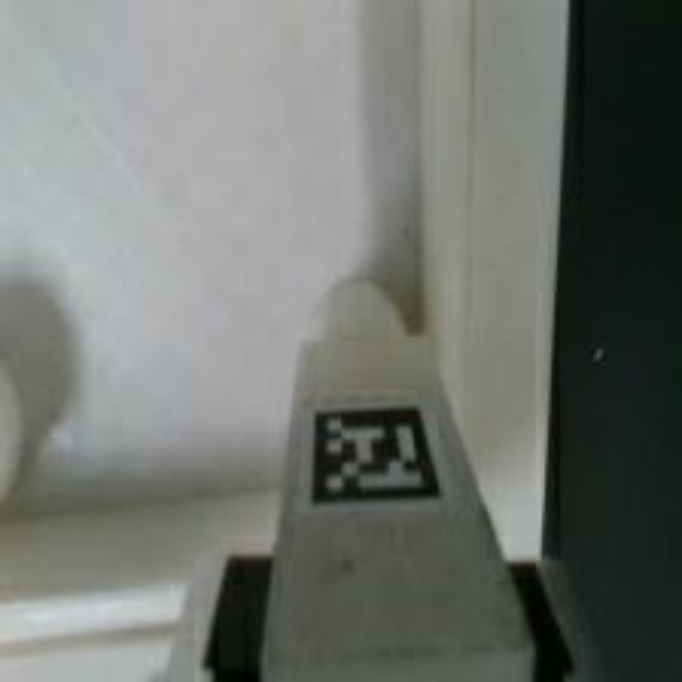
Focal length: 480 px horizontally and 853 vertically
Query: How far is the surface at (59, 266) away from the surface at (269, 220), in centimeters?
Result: 5.8 centimeters
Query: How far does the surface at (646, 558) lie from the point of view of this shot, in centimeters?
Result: 16.1 centimeters
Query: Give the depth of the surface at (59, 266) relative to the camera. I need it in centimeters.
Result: 13.2 centimeters
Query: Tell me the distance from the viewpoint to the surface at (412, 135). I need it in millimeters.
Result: 131 millimeters
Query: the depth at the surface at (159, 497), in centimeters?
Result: 14.4 centimeters
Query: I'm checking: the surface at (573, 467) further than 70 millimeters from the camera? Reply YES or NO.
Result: YES
